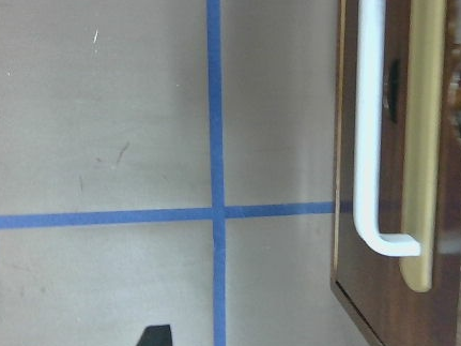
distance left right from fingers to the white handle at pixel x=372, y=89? The left/right gap between the gripper fingers and the white handle at pixel x=372, y=89 measures 3.0 centimetres to the right.
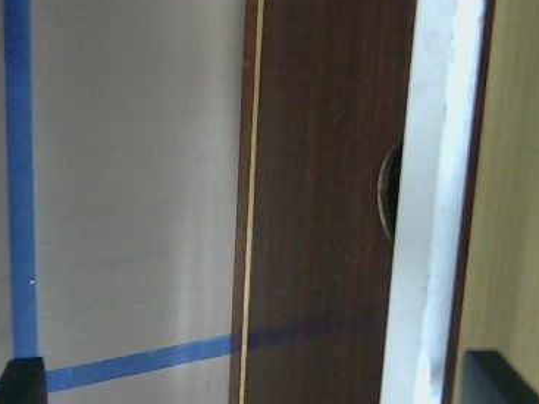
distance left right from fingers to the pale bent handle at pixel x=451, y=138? The left/right gap between the gripper fingers and the pale bent handle at pixel x=451, y=138 measures 4.1 centimetres to the right.
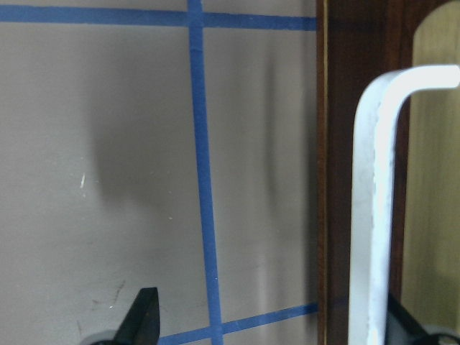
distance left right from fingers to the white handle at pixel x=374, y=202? The left/right gap between the gripper fingers and the white handle at pixel x=374, y=202 measures 4.6 centimetres to the right.
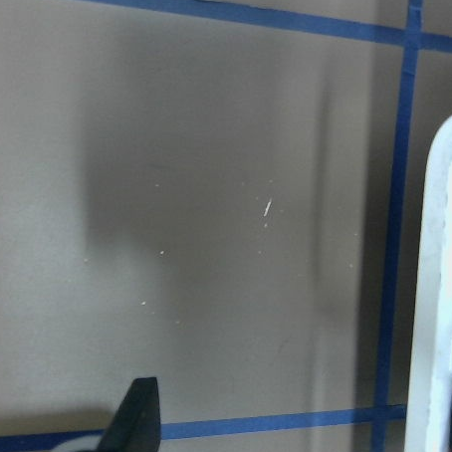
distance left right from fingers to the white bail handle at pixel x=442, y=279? The left/right gap between the gripper fingers and the white bail handle at pixel x=442, y=279 measures 4.4 centimetres to the right.
